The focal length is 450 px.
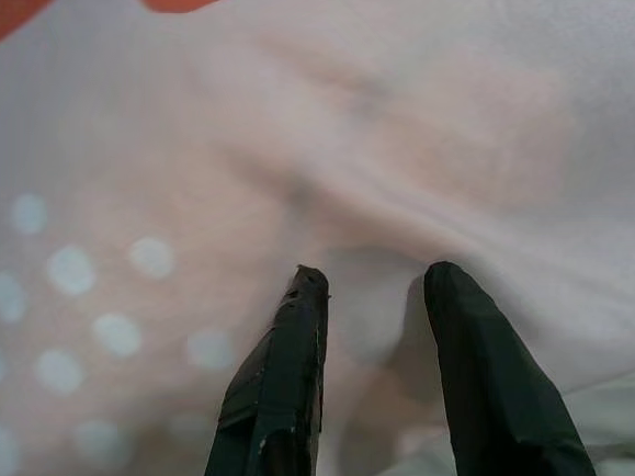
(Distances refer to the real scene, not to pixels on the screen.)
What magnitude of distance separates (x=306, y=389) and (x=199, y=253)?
61 millimetres

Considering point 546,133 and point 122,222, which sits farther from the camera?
point 122,222

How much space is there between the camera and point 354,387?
0.110 metres

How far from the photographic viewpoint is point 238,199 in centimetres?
11.6

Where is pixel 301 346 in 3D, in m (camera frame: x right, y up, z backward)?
(-0.003, -0.018, -0.076)

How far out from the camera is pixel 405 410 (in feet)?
0.353

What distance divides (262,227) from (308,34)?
49 millimetres

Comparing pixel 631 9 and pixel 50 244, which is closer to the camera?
pixel 631 9

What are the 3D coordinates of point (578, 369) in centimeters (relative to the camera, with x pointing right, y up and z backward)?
(5.6, -2.8, -9.4)

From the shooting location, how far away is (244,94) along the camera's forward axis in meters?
0.114

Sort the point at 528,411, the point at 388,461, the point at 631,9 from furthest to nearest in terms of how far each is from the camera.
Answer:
the point at 388,461 → the point at 631,9 → the point at 528,411

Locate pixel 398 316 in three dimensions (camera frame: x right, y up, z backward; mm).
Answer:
(19, -19, -107)

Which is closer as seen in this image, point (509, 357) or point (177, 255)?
point (509, 357)

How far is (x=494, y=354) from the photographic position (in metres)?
0.072

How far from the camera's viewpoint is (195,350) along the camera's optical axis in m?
0.121

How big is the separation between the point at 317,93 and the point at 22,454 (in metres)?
0.131

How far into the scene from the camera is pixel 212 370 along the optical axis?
120 mm

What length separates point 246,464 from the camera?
0.198 feet

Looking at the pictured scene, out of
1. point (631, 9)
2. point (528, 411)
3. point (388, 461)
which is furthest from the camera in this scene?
point (388, 461)

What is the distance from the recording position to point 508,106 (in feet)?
0.325

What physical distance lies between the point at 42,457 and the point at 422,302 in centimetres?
11.7

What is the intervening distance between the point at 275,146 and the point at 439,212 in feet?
0.141

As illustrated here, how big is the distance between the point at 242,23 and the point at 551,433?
4.38 inches
